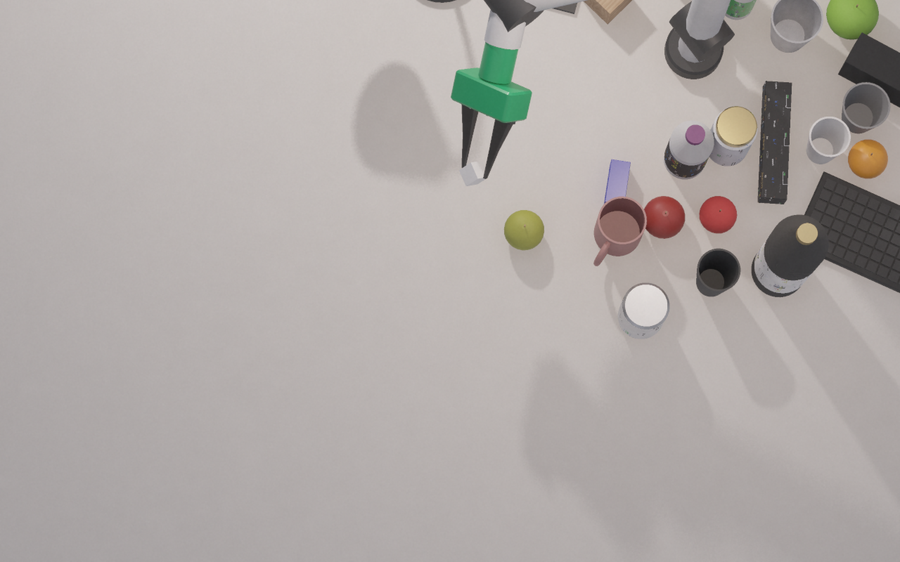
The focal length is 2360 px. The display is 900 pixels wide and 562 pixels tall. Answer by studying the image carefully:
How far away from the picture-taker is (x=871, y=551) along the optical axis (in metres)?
3.716

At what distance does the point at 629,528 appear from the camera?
372.2 cm

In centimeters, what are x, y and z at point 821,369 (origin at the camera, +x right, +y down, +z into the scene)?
(59.3, 14.1, 376.6)

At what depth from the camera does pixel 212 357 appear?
12.363ft

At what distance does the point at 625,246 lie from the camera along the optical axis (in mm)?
3720

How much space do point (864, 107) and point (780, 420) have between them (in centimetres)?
53.2

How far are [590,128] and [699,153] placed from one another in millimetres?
222

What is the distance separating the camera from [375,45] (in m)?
3.858

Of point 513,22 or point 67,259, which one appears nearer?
point 513,22

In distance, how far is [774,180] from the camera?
378.0cm

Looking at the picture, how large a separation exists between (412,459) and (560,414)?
24.5 cm

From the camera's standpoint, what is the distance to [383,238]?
3.802 m

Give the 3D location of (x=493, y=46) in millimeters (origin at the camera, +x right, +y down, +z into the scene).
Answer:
(65, -345, 3474)

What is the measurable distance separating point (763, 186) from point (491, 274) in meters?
0.459

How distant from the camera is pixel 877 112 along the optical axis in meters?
3.812

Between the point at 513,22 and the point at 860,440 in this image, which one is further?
the point at 860,440

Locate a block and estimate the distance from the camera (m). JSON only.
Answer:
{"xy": [617, 179], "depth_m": 3.779}
